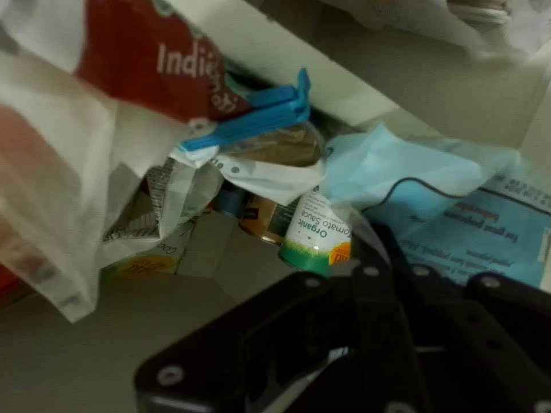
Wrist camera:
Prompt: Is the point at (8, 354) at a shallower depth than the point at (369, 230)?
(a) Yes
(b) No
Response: (b)

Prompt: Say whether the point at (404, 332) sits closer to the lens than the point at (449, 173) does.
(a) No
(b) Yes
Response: (b)

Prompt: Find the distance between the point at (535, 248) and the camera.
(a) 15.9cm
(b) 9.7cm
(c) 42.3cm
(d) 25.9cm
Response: (a)

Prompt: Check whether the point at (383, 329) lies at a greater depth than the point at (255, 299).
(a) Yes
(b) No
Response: (b)

